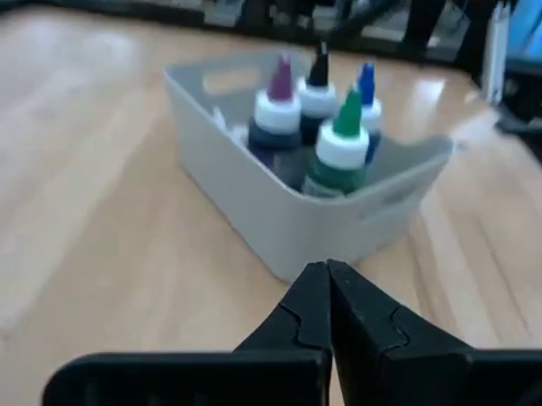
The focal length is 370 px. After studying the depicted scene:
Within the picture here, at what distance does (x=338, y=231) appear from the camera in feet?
0.69

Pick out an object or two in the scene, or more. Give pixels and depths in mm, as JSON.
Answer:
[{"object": "bottles", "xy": [313, 107], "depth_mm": 241}]

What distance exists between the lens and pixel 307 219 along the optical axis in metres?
0.20

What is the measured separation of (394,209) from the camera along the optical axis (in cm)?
24.0

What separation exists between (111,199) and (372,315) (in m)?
0.27

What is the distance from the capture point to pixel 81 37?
0.54 meters

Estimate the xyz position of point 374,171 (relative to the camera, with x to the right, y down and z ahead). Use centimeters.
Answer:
(8.4, -2.5, 29.3)

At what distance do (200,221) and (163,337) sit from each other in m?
0.10

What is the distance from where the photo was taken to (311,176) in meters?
0.22

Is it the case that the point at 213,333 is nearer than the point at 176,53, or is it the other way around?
the point at 213,333

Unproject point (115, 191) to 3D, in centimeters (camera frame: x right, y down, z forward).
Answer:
(-12.5, -0.9, 30.1)

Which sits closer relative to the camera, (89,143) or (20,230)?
(20,230)

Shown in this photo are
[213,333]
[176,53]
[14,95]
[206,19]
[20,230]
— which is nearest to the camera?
[213,333]

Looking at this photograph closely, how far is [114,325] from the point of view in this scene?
0.705ft

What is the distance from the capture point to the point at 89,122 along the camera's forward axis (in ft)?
1.23

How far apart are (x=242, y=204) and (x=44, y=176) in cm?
17.5

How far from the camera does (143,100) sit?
419 mm

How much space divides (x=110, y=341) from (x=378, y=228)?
0.18 m
